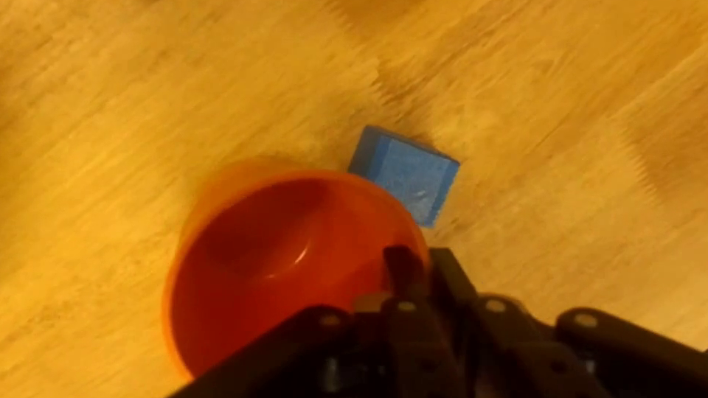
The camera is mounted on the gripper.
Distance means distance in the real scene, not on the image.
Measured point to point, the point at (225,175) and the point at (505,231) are 130 millimeters apart.
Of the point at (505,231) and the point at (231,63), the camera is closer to the point at (231,63).
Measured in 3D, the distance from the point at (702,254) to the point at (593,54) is 121 millimeters.
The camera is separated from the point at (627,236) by 269 millimeters.
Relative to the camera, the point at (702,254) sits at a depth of 280 millimeters.
